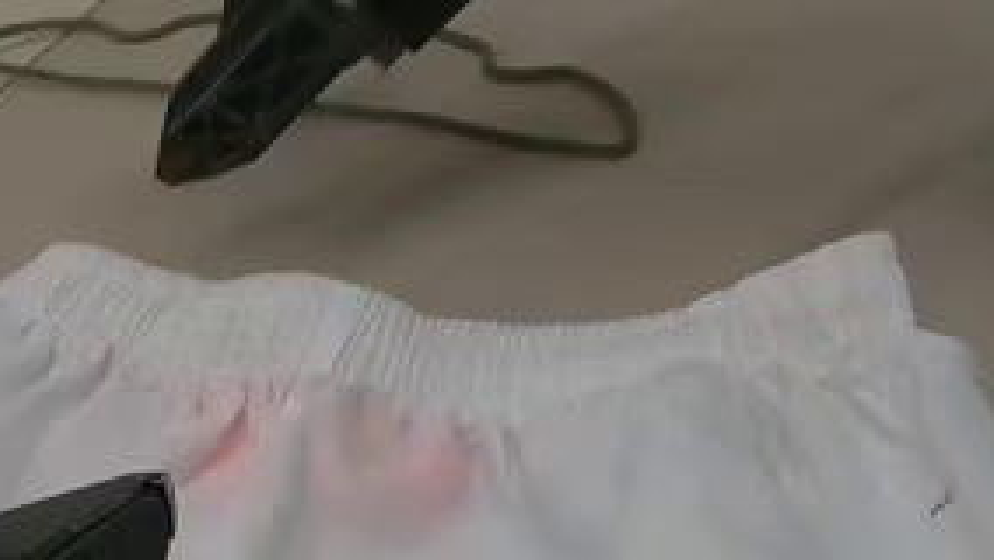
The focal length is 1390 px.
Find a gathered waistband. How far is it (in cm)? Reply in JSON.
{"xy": [166, 327], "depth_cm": 35.1}
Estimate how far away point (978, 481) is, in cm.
27.8
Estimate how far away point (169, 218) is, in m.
0.421
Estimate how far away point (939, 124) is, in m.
0.416
